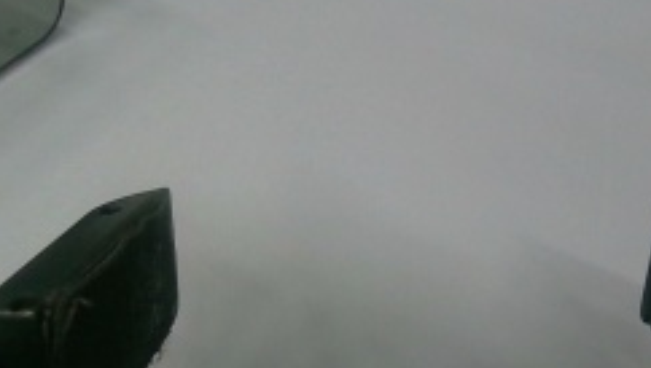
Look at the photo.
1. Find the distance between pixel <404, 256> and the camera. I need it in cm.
13.9 cm
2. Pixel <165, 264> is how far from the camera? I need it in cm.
9.2 cm
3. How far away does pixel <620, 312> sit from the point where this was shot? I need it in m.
0.129 m
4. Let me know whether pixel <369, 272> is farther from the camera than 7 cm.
yes
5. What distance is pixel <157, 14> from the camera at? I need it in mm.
198 mm
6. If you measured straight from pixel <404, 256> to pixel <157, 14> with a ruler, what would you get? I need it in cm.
12.1 cm
